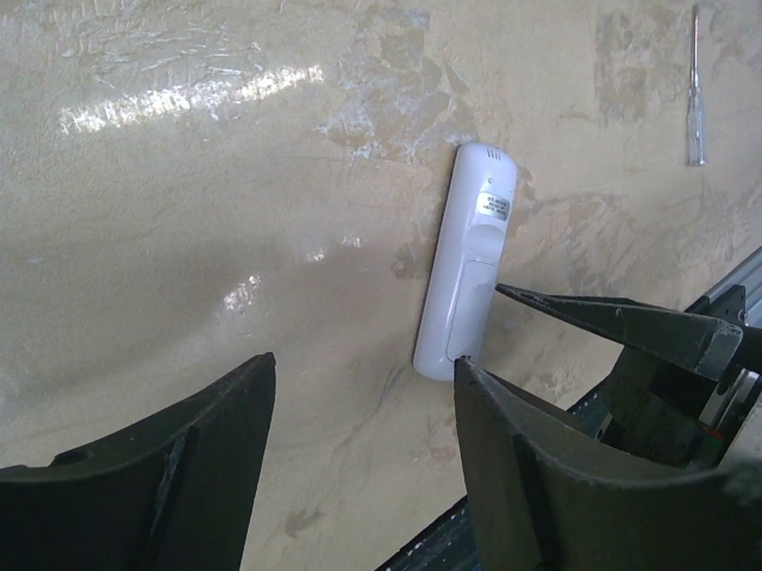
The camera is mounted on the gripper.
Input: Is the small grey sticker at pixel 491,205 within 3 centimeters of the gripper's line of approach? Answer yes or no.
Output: No.
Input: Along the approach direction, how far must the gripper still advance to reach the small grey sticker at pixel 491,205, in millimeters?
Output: 134 millimeters along the approach axis.
